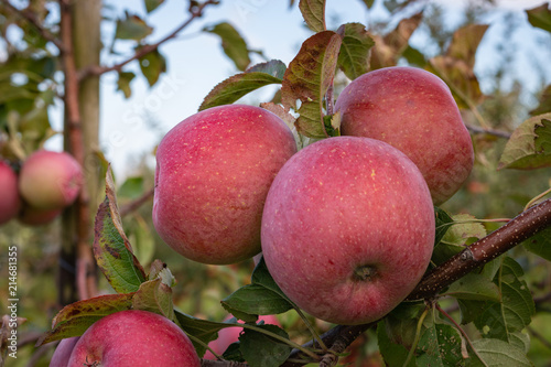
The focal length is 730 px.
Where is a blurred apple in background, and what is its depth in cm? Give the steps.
Location: (411, 122)
Edge pixels: (356, 78), (470, 172)
Span in pixels = sqrt((470 - 356)**2 + (172 - 78)**2) = 148 px
Actual span ~ 7.2 cm
Depth = focal length * actual span / span in pixels = 730 * 7.2 / 148 = 35.5 cm
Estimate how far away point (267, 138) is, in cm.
35.8
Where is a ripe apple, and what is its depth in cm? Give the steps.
Location: (348, 229)
Edge pixels: (337, 322), (357, 137)
Span in pixels = sqrt((357 - 337)**2 + (322 - 137)**2) = 186 px
Actual span ~ 8.0 cm
Depth = focal length * actual span / span in pixels = 730 * 8.0 / 186 = 31.4 cm
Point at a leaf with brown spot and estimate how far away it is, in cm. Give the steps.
Location: (115, 246)
Edge pixels: (108, 169), (126, 292)
Span in pixels = sqrt((126 - 108)**2 + (292 - 169)**2) = 124 px
Actual span ~ 6.1 cm
Depth = focal length * actual span / span in pixels = 730 * 6.1 / 124 = 35.9 cm
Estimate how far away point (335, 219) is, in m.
0.307
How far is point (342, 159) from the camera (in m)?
0.321
